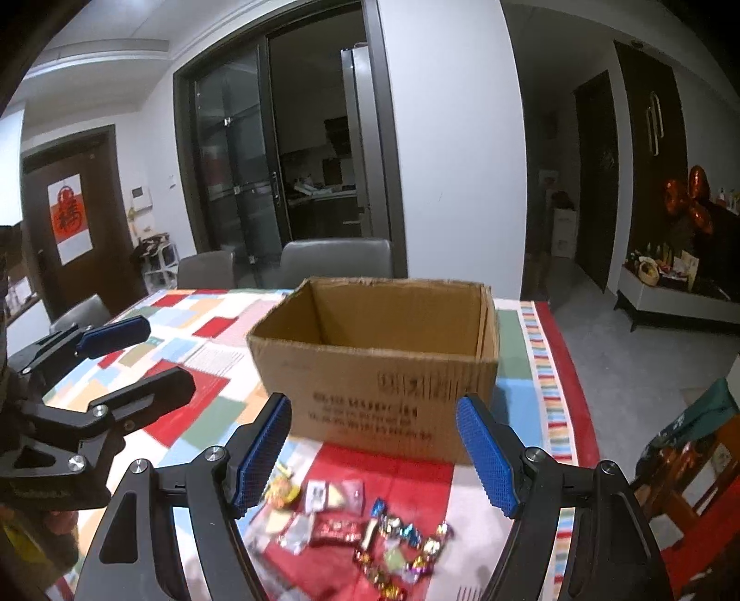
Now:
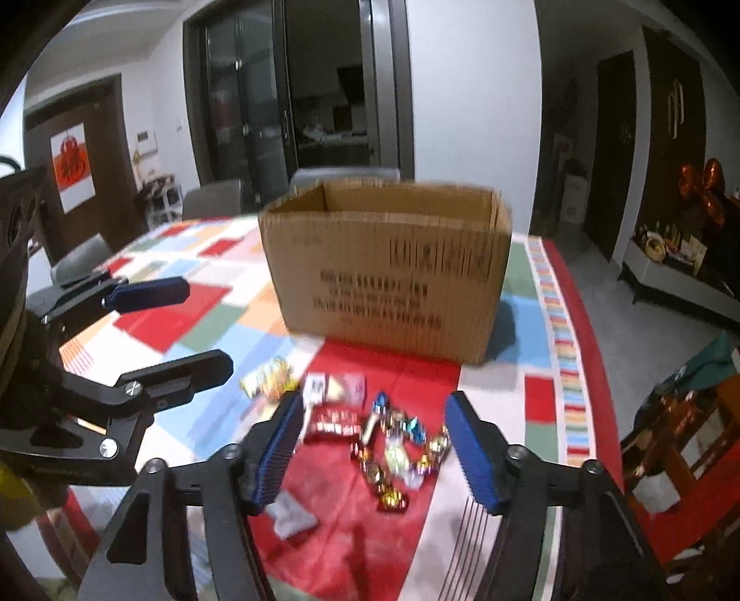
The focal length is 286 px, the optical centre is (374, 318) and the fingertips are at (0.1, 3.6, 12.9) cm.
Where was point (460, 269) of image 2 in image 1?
[448, 396]
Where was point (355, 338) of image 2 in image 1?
[351, 444]
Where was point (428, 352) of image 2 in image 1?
[421, 455]
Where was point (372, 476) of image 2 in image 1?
[372, 577]
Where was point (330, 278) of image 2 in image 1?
[322, 399]
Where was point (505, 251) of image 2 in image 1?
[492, 377]
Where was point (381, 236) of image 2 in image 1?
[368, 369]
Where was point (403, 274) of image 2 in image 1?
[392, 399]
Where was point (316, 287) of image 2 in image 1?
[310, 405]
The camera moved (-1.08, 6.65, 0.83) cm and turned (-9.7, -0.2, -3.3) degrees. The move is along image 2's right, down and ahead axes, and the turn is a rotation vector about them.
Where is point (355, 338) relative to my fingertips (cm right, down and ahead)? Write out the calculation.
In image 1: (351, 444)
Lens distortion: too large to triangulate
Depth ≈ 31.0 cm
Right of the camera = (x − centre x) × depth ÷ focal length = (355 − 374) × 31.0 ÷ 286 = -2.1 cm
Down from the camera = (y − centre y) × depth ÷ focal length = (338 − 318) × 31.0 ÷ 286 = 2.2 cm
Offset = (right, down, depth) − fingertips = (-2.1, 2.2, 31.0) − (0.1, 3.6, 12.9) = (-2.2, -1.4, 18.1) cm
If I closed now, would that point be between the fingertips? no
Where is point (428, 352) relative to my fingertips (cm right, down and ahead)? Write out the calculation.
In image 1: (421, 455)
Lens distortion: too large to triangulate
Depth ≈ 28.8 cm
Right of the camera = (x − centre x) × depth ÷ focal length = (428 − 374) × 28.8 ÷ 286 = 5.4 cm
Down from the camera = (y − centre y) × depth ÷ focal length = (352 − 318) × 28.8 ÷ 286 = 3.4 cm
Offset = (right, down, depth) − fingertips = (5.4, 3.4, 28.8) − (0.1, 3.6, 12.9) = (5.3, -0.2, 15.9) cm
If I closed now, would that point be between the fingertips? no
